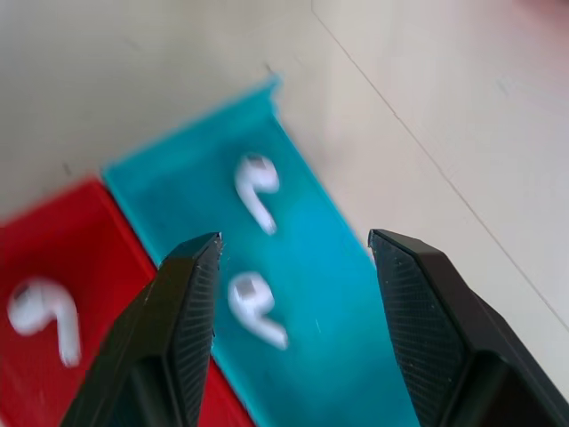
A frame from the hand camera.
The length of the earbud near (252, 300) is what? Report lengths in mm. 33 mm.
